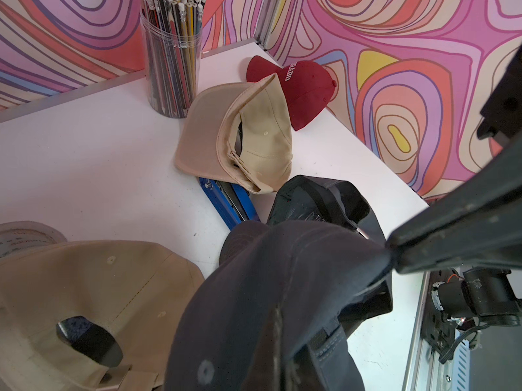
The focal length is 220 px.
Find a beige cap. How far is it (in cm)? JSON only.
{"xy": [248, 103], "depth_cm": 38.8}
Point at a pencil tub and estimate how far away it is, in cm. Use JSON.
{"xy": [172, 50], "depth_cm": 32.3}
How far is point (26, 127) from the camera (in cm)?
32.0
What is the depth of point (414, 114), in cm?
58.3
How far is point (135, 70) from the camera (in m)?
0.451
